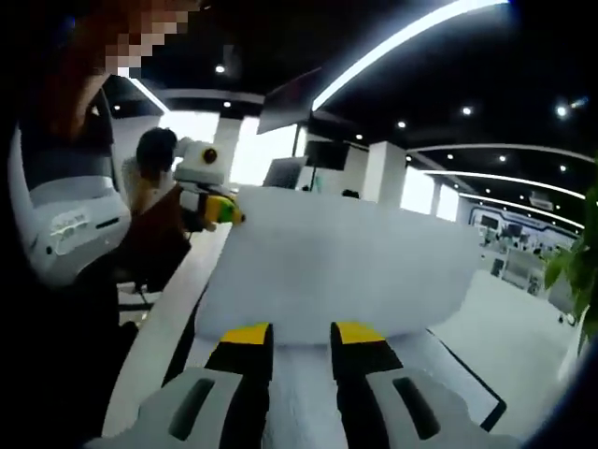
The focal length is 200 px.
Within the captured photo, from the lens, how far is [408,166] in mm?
4750

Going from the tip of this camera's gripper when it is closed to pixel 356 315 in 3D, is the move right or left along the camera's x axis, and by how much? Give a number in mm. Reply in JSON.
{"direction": "right", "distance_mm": 49}

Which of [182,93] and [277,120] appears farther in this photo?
[182,93]

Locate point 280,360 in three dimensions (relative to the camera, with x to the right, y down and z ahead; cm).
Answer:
(-2.0, 12.1, 15.6)

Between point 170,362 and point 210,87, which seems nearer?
point 170,362

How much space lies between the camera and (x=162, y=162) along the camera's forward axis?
0.722 m

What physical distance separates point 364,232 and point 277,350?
0.487ft

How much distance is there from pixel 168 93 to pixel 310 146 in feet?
12.004

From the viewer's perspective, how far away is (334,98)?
3.156 metres

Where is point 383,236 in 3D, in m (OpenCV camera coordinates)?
(0.087, 0.006, 0.199)

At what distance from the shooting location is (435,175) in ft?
16.036

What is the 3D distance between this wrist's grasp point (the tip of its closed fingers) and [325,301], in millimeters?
68

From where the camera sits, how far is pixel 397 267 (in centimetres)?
20.5

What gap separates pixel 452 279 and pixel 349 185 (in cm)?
502.4

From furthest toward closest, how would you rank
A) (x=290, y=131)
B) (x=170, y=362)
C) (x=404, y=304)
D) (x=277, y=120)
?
1. (x=290, y=131)
2. (x=277, y=120)
3. (x=404, y=304)
4. (x=170, y=362)

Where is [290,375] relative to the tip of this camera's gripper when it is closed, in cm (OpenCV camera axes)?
(-2.2, 7.1, 1.2)

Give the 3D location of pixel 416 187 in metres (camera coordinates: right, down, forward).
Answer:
(3.277, -1.246, 4.917)

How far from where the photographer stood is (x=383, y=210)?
0.196 meters

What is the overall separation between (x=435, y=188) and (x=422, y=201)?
69.8 cm

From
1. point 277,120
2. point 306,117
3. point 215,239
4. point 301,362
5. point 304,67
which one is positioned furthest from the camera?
point 304,67

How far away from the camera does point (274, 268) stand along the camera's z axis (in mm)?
185

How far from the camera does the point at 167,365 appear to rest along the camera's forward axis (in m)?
0.110

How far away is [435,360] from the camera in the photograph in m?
0.158

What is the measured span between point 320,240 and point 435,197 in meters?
6.375

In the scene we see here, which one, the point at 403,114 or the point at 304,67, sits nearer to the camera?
the point at 304,67

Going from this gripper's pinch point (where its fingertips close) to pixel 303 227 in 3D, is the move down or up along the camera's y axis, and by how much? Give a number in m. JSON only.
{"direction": "up", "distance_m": 0.058}

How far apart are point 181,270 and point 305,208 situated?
23.8 cm
